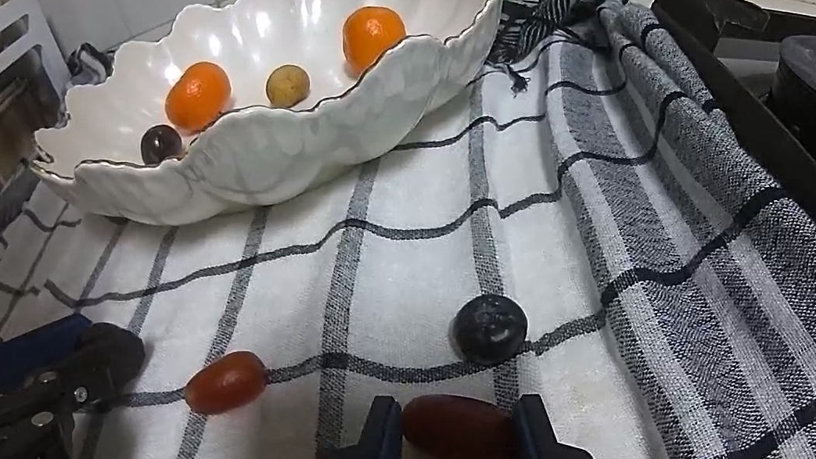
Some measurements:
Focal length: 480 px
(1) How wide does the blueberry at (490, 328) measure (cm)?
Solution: Around 2.2 cm across.
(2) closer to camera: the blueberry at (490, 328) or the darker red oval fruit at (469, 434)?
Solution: The darker red oval fruit is the nearer one.
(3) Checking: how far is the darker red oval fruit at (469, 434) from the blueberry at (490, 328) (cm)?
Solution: About 3.5 cm apart.
